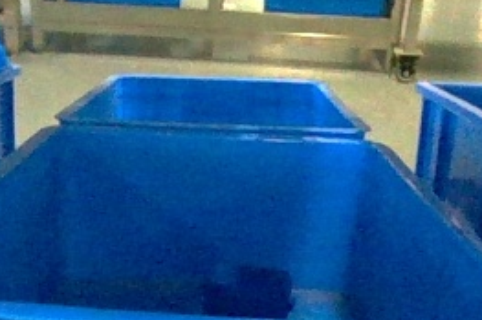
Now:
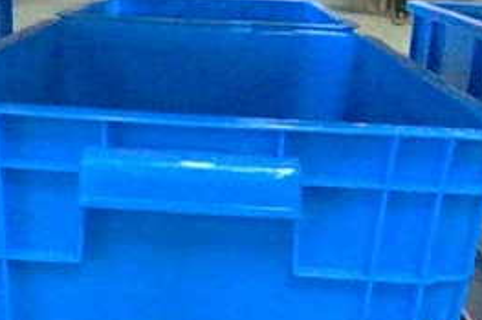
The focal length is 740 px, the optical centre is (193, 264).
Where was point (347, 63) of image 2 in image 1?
[359, 178]
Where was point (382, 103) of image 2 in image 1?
[397, 228]
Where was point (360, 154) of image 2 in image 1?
out of view
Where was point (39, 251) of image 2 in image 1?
out of view
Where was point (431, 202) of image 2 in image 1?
out of view
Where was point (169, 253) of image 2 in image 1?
out of view
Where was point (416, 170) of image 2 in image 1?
out of view
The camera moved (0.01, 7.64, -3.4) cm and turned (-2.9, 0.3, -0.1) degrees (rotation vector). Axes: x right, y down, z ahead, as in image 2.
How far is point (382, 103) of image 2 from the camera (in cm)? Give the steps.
Match in image 1: (397, 228)
Lens distortion: small
Without the rotation = (397, 228) rotated by (2.9, -0.3, 0.1) degrees = (394, 191)
Disparity in y = 191 − 103 = 88 px
Pixels from centre = 191 − 264 = -73 px
Depth = (focal length × move down − pixels from centre × move ahead) / disparity = (740 × 7.64 − (-73) × (-3.4)) / 88 = (5653.6 − 248.2) / 88 = 5405.4 / 88 = 61.4 cm
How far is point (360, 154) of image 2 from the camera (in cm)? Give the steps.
Match in image 1: out of view, so can't triangulate
Depth ≈ 34.5 cm
